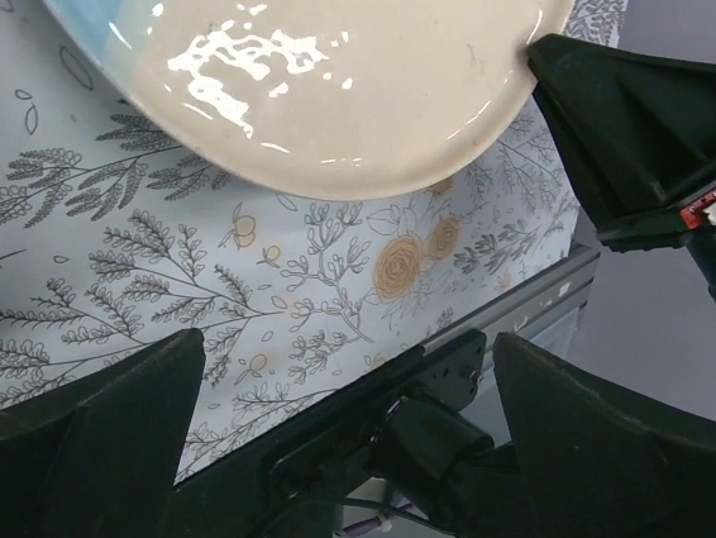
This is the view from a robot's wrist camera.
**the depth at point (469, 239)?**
32.6 centimetres.

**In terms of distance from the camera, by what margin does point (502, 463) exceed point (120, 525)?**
15.4 centimetres.

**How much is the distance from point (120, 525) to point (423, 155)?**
15.3 centimetres.

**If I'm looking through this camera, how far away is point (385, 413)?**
31.2 centimetres.

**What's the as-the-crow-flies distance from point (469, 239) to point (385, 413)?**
12.4 centimetres.

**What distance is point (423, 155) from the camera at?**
19.2 centimetres.

